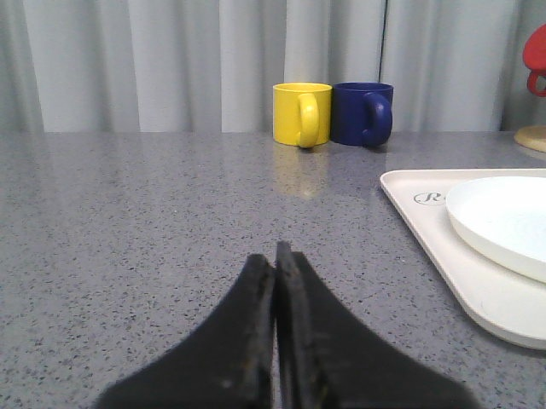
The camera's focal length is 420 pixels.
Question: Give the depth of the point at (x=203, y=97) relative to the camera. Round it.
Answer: It's about 71 cm away.

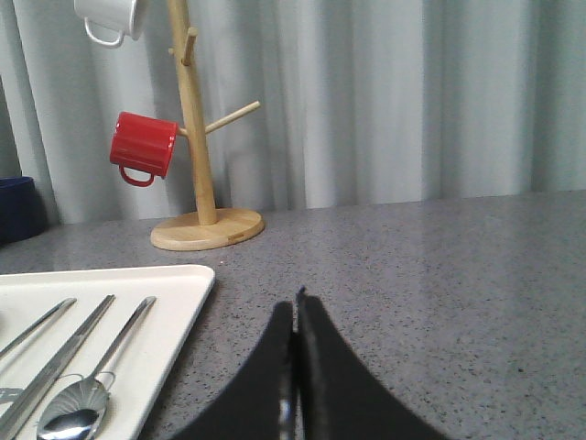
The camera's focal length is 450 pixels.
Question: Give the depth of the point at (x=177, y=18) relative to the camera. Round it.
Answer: It's about 52 cm away.

